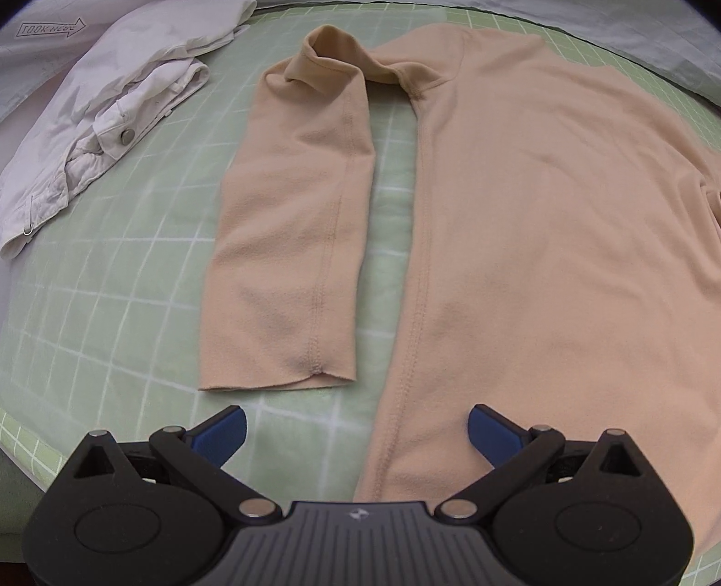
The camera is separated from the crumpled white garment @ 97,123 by 0.23 m.
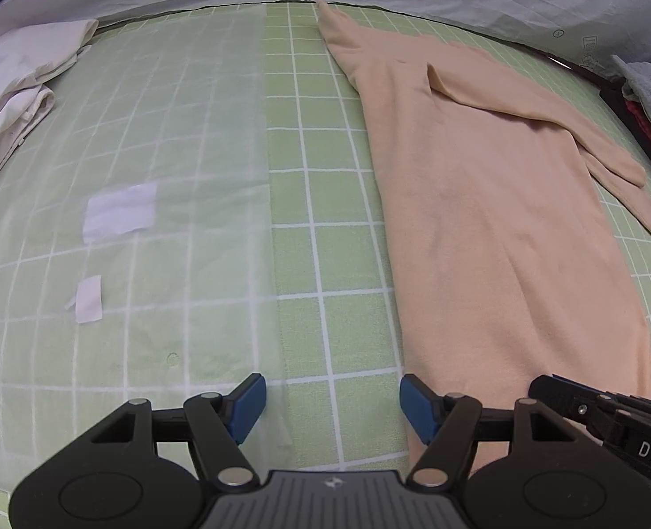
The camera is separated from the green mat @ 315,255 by 0.19 m.
